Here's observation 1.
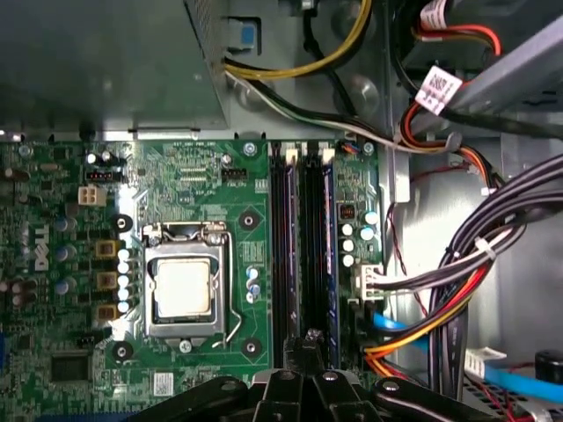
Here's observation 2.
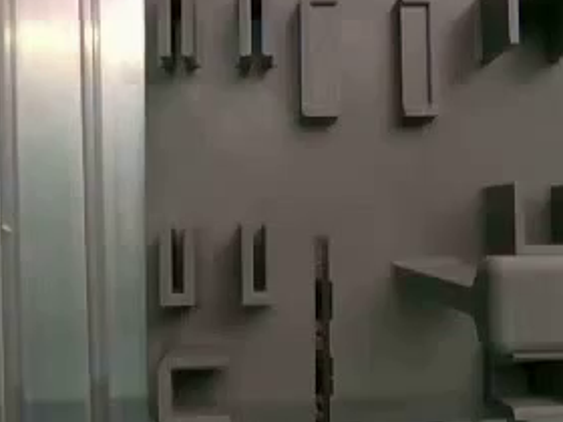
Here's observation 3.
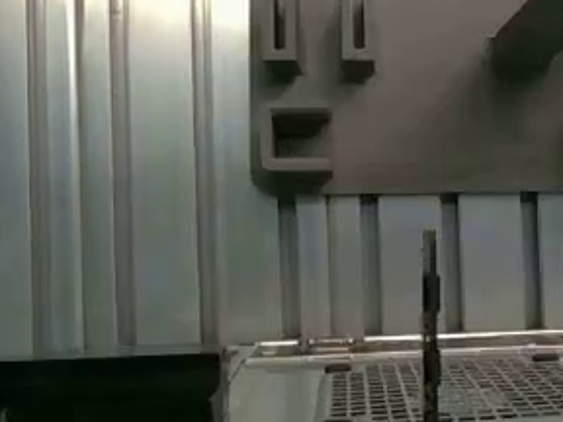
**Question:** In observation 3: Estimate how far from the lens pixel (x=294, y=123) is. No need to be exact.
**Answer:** 36 centimetres

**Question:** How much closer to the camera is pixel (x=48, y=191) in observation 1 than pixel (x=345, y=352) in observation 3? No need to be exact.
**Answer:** 15 centimetres

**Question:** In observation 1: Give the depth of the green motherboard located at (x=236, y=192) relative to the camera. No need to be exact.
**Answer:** 21 centimetres

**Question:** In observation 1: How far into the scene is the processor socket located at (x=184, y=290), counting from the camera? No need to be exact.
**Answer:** 20 centimetres

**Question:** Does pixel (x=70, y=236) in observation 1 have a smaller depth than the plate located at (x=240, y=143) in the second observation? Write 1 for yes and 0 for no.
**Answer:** 1

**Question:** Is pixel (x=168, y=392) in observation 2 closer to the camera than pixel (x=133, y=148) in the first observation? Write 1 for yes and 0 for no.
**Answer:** 0

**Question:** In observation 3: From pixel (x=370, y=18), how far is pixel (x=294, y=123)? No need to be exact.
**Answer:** 6 centimetres

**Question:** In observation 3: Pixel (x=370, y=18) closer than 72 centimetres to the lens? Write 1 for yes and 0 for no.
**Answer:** 1

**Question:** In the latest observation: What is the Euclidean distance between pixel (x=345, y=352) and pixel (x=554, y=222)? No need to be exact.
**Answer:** 12 centimetres

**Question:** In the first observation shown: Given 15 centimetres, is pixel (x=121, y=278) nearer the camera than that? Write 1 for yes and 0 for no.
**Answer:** 0

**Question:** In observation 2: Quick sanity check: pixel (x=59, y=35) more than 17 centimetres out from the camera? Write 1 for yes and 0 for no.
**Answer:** 1

